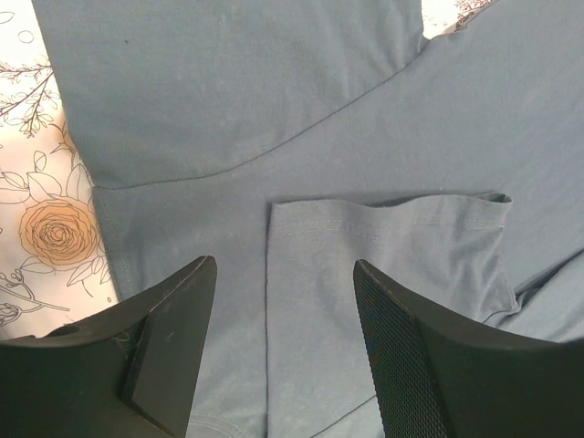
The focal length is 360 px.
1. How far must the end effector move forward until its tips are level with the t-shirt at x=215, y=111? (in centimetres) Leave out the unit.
9.6
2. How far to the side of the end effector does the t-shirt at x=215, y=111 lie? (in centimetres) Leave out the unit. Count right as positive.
-3.8
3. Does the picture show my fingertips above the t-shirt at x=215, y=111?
no
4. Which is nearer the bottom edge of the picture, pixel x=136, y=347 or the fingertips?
pixel x=136, y=347
